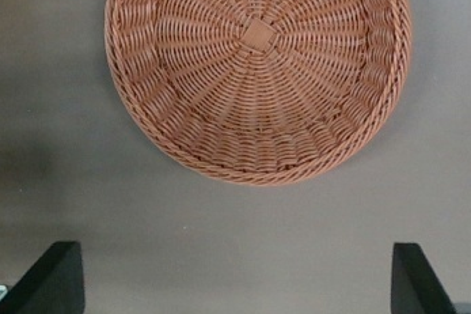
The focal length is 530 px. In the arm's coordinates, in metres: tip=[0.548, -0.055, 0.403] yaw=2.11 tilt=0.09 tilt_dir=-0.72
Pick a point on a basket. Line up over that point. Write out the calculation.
Basket: pixel (257, 10)
Where the gripper would land: (299, 60)
Error right in the picture ≈ -0.043 m
Error up in the picture ≈ 0.050 m
Picture right, in the arm's axes = (cos(yaw), sin(yaw)) = (cos(2.11), sin(2.11)) = (-0.513, 0.858)
Picture up, in the arm's axes = (-sin(yaw), cos(yaw)) = (-0.858, -0.513)
Move = error right × picture right + error up × picture up = -0.043 × (-0.513, 0.858) + 0.050 × (-0.858, -0.513) = (-0.021, -0.063) m
Goal = tip + move = (0.548, -0.055) + (-0.021, -0.063) = (0.527, -0.118) m
Distance to move = √((-0.021)² + (-0.063)²) = 0.066 m
Lined up before moving (within 0.02 m)? 0.066 ≥ 0.02, so no
